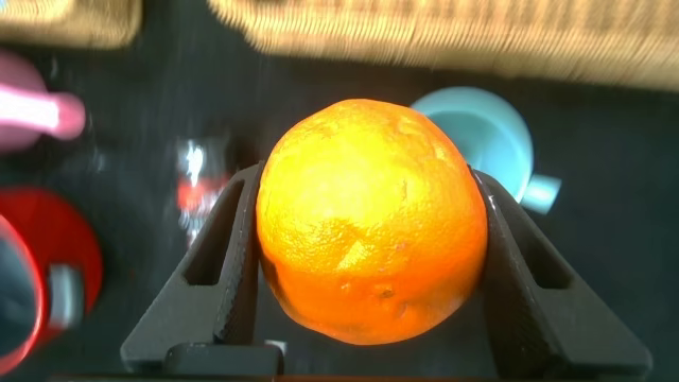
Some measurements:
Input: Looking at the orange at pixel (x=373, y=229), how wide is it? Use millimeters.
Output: 61 mm
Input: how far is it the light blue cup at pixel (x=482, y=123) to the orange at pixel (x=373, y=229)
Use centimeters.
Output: 14.7 cm
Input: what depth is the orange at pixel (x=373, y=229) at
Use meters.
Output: 0.077 m
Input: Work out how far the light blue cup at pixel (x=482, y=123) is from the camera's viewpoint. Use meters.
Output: 0.194 m
